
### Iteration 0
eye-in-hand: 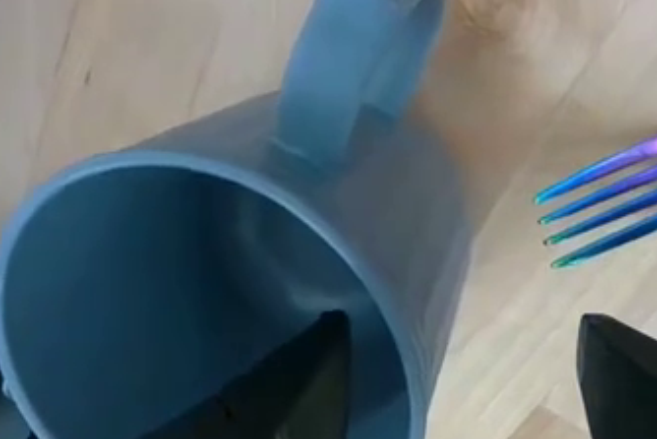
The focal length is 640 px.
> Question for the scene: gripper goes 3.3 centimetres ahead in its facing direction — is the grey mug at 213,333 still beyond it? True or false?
True

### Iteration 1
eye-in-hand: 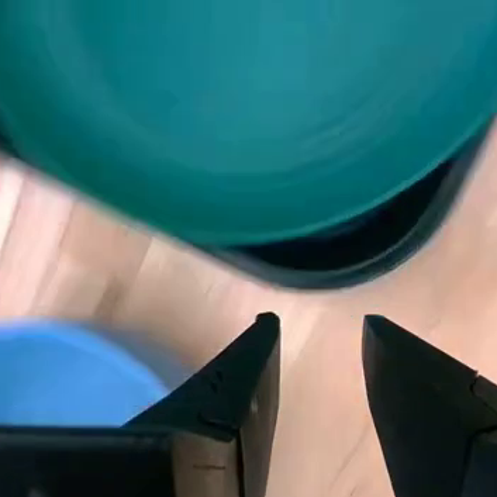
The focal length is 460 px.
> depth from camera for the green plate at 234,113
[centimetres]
Around 20.4 centimetres
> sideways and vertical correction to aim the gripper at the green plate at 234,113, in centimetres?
2.4 centimetres to the left, then 4.7 centimetres up
